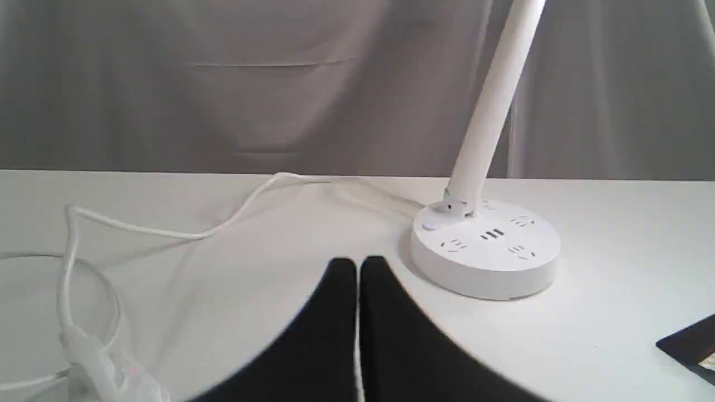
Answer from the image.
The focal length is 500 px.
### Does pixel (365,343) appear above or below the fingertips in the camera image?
below

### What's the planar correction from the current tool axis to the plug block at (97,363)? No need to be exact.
left 15 centimeters, down 15 centimeters

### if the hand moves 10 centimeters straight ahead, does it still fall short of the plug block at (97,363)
yes

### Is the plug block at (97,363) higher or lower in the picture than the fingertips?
lower

